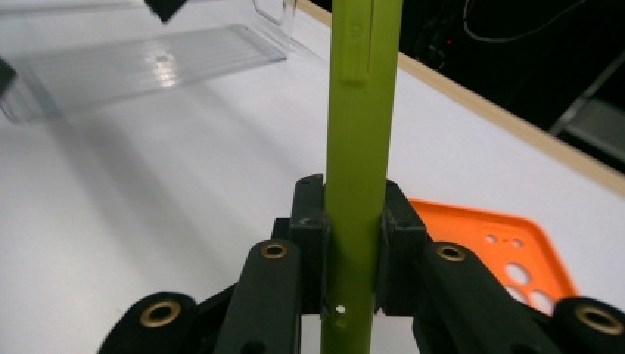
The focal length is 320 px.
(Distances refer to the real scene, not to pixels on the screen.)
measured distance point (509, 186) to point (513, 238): 62 millimeters
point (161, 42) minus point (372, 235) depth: 255 millimeters
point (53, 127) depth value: 225 millimeters
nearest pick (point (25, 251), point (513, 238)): point (25, 251)
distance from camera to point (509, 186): 272 millimeters
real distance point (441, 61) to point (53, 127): 1580 millimeters
